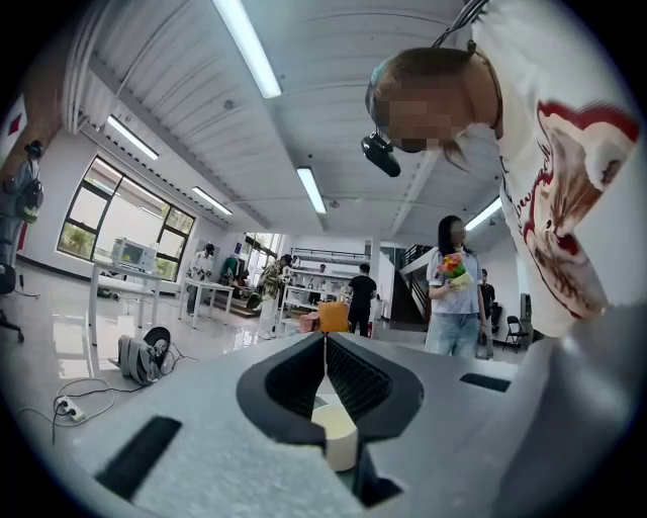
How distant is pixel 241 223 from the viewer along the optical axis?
4926 millimetres

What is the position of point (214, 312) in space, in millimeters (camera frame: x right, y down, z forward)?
(-2800, 1421, 3344)

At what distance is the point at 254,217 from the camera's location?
420.0 centimetres

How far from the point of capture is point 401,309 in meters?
5.825

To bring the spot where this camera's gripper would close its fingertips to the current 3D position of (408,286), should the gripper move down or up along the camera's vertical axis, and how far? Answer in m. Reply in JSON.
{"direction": "down", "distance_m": 1.261}

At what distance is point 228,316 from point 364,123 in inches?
182.22

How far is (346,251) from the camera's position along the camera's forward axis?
518.5 centimetres

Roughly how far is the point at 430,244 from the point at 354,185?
291.1 centimetres

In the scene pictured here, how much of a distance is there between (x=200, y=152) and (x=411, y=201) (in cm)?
399.5

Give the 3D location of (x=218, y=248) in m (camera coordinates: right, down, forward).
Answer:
(-3.761, -0.325, 4.889)

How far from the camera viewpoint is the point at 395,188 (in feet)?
8.195

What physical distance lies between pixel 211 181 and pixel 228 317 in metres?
3.150

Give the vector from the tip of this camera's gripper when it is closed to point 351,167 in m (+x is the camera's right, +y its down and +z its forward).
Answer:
(0.450, -1.511, 2.131)

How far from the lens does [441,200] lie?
8.036 ft

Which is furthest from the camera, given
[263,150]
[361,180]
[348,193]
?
[348,193]

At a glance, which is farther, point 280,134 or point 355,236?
point 355,236

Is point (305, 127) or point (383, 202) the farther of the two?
point (383, 202)

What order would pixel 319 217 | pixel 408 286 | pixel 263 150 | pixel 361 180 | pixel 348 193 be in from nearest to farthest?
pixel 263 150, pixel 361 180, pixel 348 193, pixel 319 217, pixel 408 286

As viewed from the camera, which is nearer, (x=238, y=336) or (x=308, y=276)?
(x=238, y=336)

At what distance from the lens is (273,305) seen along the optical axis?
8.639ft

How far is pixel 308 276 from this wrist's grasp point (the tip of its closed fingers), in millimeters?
3857

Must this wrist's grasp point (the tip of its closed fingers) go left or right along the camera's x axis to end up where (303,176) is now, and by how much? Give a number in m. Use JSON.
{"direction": "left", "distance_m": 0.292}

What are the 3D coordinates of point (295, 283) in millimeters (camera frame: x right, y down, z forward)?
(-724, 702, 3971)

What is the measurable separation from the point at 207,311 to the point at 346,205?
4281 millimetres

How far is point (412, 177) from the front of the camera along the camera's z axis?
214.1 cm

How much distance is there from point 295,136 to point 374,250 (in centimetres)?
323.7

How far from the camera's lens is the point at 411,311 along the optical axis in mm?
5747
